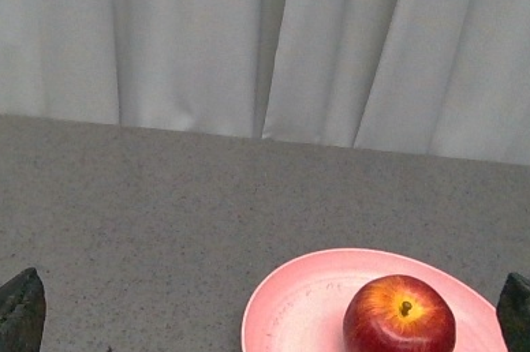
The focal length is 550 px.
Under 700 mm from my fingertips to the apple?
yes
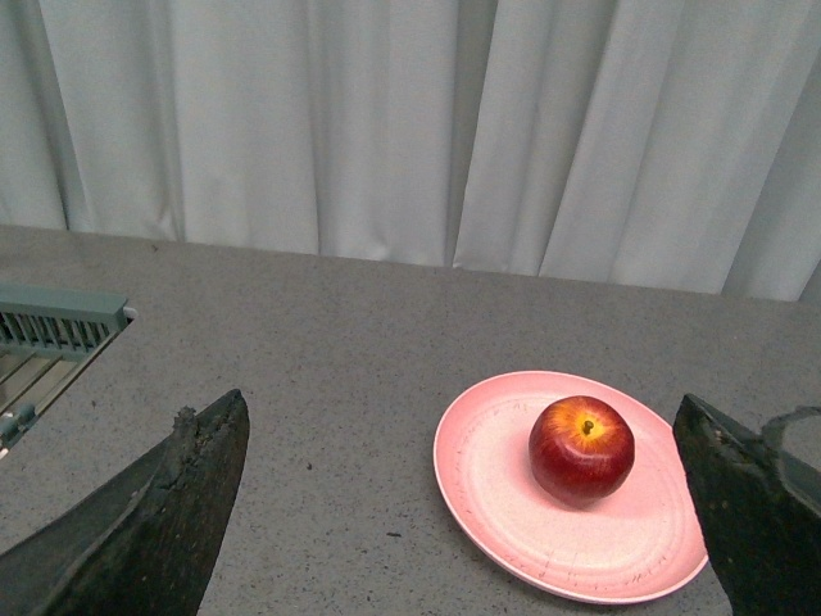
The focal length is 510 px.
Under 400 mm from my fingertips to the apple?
yes
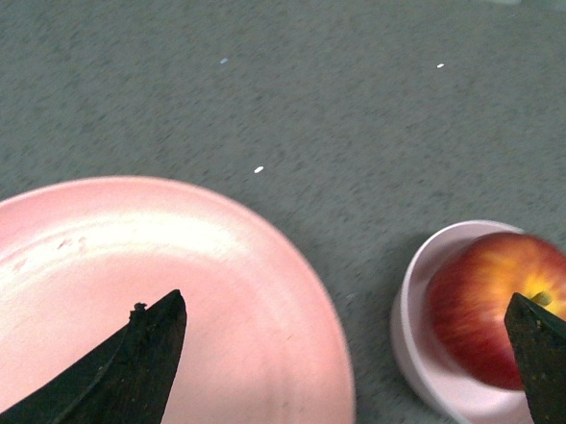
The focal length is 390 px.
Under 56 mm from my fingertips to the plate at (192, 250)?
no
